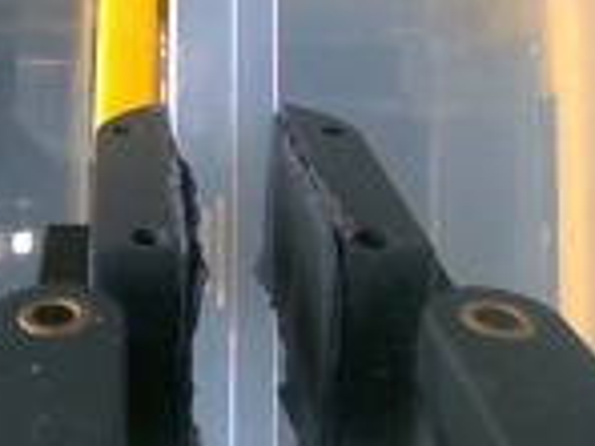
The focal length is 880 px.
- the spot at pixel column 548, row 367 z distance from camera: 2.9 inches
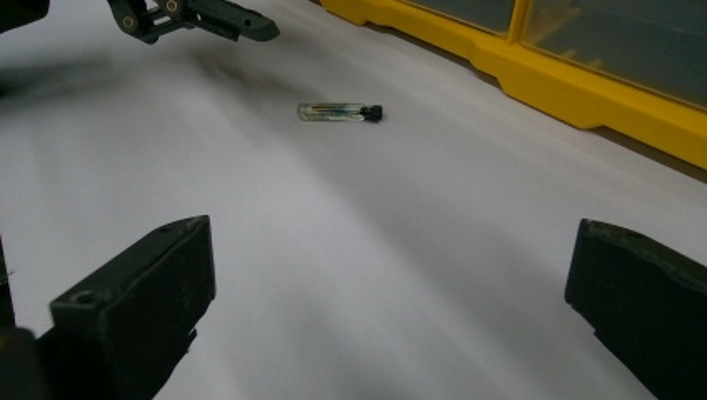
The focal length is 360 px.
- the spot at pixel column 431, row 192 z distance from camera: 7.1 inches
